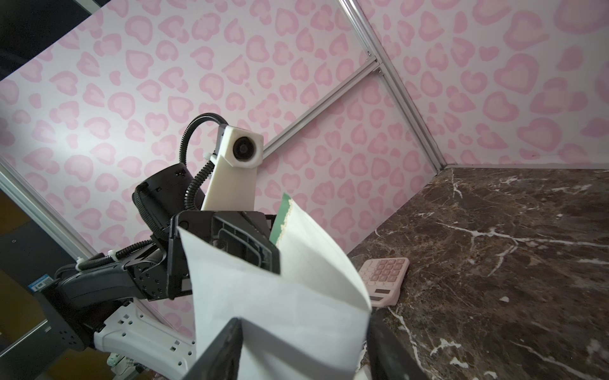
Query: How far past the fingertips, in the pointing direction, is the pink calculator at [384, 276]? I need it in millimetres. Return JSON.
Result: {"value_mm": 270}
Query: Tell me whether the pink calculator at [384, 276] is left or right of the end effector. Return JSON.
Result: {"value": "right"}
